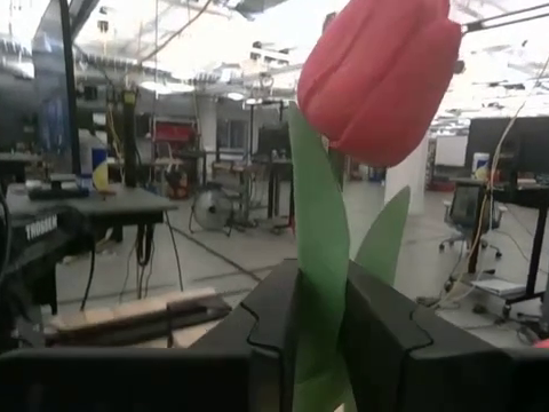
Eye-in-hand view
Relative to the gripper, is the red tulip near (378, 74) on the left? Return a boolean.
False
